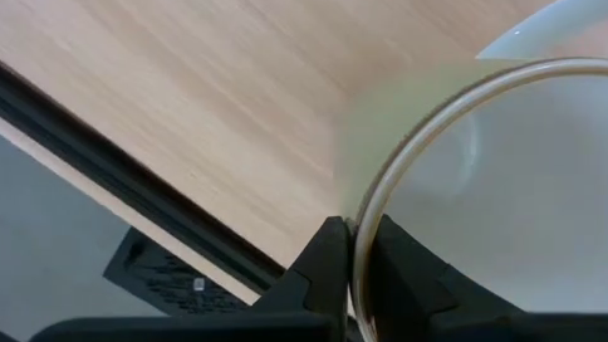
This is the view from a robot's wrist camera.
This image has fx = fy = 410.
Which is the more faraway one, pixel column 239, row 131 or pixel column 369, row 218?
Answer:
Seen from the camera, of pixel column 239, row 131 and pixel column 369, row 218 the further one is pixel column 239, row 131.
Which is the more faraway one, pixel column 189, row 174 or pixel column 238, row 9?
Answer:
Seen from the camera, of pixel column 189, row 174 and pixel column 238, row 9 the further one is pixel column 189, row 174.
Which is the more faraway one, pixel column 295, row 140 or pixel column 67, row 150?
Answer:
Seen from the camera, of pixel column 295, row 140 and pixel column 67, row 150 the further one is pixel column 67, row 150.
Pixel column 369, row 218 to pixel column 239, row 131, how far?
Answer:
The distance separating pixel column 369, row 218 and pixel column 239, row 131 is roughly 6.4 in.
